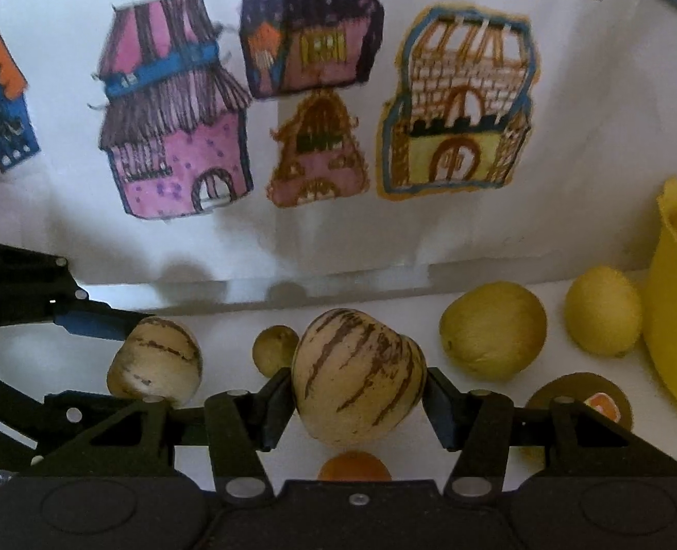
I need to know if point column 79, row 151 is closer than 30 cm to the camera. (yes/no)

Yes

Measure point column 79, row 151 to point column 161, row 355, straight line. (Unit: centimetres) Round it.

11

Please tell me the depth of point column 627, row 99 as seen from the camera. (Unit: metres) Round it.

0.17

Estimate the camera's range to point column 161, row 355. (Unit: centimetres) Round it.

16

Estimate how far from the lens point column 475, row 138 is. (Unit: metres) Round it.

0.18

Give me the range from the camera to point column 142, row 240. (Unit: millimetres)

190

